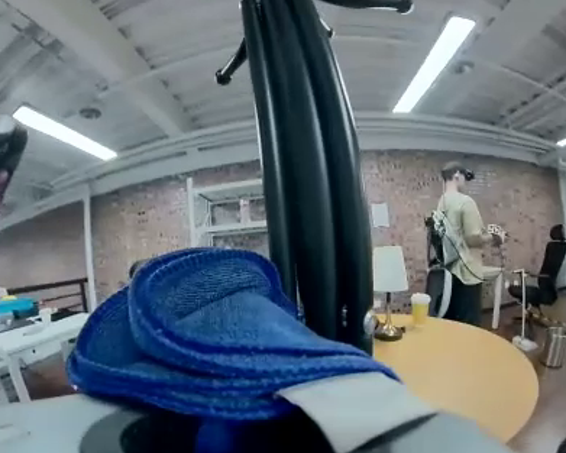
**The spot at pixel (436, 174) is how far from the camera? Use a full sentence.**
Along the camera's viewing axis, the spot at pixel (436, 174) is 2.69 m out.

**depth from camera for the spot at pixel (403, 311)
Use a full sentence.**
The depth of the spot at pixel (403, 311) is 2.47 m.

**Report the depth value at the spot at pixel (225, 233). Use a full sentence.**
Seen from the camera, the spot at pixel (225, 233) lies at a depth of 2.62 m.

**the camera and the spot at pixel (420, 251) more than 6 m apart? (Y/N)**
N

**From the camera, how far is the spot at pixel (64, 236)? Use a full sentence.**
The estimated depth of the spot at pixel (64, 236) from the camera is 2.64 m.

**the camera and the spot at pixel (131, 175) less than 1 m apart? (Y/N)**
N

